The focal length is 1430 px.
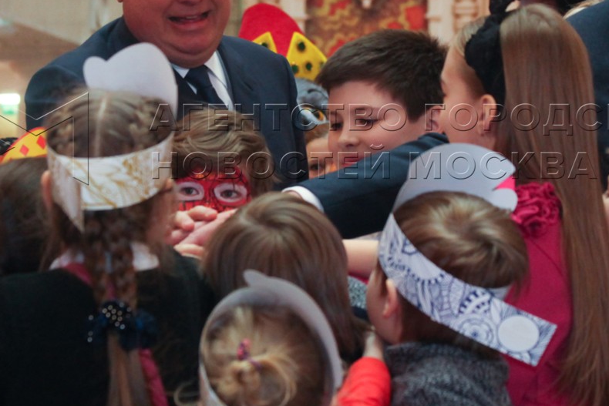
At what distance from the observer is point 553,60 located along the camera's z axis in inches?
94.3

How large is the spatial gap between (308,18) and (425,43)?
7.02 meters

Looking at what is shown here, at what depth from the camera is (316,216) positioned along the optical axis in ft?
7.23

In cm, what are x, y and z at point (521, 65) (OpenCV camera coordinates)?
(37, -23, 240)

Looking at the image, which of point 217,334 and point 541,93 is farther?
point 541,93

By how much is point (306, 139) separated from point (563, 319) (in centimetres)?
185

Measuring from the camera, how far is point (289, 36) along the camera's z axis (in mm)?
5178

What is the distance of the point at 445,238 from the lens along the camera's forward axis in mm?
2120

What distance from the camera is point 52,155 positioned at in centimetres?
209

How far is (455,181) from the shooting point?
2255 millimetres

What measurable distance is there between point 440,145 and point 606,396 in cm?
52

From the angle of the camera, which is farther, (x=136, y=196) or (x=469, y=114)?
(x=469, y=114)

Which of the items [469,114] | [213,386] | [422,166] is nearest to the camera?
[213,386]

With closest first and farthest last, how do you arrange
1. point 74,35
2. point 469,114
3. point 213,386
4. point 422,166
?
point 213,386 → point 422,166 → point 469,114 → point 74,35

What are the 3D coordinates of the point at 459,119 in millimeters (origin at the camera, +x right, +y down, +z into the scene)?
(299, -162, 2766)

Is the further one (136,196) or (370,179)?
(370,179)

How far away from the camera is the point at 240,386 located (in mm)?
1937

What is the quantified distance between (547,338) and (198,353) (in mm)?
518

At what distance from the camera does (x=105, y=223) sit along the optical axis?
6.66 ft

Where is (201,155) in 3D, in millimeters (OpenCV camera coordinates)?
(-191, -89, 2663)

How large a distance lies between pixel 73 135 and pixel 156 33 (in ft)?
3.00

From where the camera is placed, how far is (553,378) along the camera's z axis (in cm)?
227

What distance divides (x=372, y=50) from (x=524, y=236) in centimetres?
94
